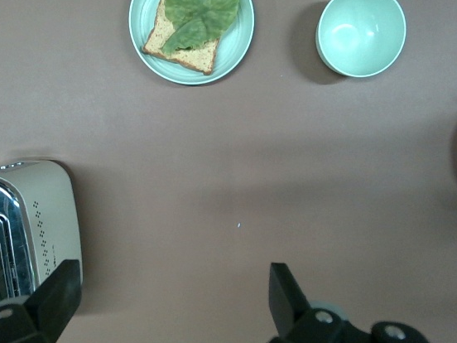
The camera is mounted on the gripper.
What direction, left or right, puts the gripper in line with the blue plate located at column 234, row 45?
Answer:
To grasp the blue plate located at column 234, row 45, the jaws have to slide right.
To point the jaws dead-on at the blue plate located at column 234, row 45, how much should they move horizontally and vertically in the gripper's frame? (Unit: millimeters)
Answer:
The alignment correction needed for the blue plate located at column 234, row 45 in the gripper's frame is 74 millimeters to the right and 215 millimeters up.
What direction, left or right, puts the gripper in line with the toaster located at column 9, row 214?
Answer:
To grasp the toaster located at column 9, row 214, the jaws have to slide left.
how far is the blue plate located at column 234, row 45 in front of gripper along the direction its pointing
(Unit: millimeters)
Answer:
In the pointing direction, the distance still to close between the jaws and the blue plate located at column 234, row 45 is 380 millimeters.
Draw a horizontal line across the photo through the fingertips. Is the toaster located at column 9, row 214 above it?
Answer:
Yes.
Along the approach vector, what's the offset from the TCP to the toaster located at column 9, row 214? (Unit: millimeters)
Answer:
Looking down the gripper's axis, the fingertips are behind the toaster located at column 9, row 214 by 214 millimeters.
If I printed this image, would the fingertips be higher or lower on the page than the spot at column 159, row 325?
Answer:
The fingertips are higher in the image.
